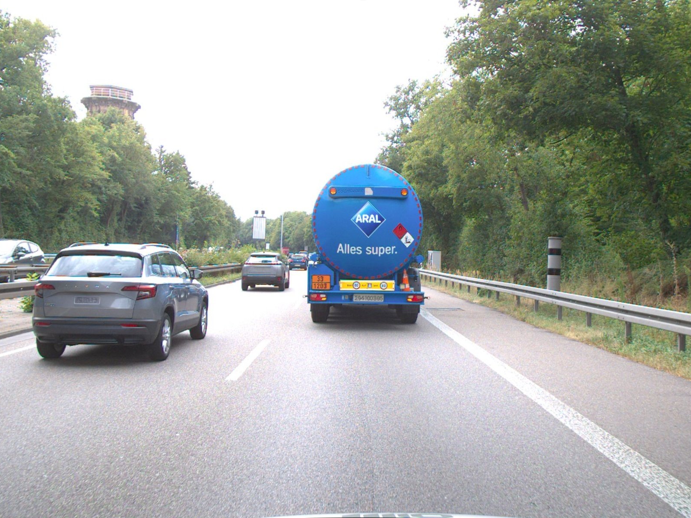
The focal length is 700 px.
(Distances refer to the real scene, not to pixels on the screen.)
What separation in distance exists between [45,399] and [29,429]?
1.33m

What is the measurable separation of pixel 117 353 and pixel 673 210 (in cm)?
1645

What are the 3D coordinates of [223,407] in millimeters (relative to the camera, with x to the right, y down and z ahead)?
(-1241, 1444, 7133)

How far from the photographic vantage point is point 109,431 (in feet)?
20.0

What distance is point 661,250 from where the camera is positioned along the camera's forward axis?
23193mm

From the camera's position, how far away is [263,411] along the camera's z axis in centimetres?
694

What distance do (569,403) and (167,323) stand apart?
562 centimetres

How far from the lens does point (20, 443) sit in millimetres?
5617

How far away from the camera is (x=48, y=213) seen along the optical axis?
56115 mm

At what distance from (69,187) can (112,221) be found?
1935 centimetres

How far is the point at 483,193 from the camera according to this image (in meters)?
37.5

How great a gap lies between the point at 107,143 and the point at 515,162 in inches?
2022

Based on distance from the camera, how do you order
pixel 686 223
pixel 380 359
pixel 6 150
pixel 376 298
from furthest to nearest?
1. pixel 6 150
2. pixel 686 223
3. pixel 376 298
4. pixel 380 359

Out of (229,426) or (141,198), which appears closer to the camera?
(229,426)

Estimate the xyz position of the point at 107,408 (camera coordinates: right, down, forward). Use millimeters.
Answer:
(-2366, 1420, 7002)

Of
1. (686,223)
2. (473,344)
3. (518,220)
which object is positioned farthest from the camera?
(518,220)

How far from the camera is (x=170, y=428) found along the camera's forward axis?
244 inches

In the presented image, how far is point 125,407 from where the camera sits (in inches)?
277

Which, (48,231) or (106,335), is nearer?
(106,335)

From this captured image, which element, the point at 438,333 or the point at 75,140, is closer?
the point at 438,333

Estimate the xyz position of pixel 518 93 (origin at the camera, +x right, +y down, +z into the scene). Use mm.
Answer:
(4851, -4426, 19398)

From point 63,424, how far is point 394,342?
286 inches

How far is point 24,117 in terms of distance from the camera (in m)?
51.6
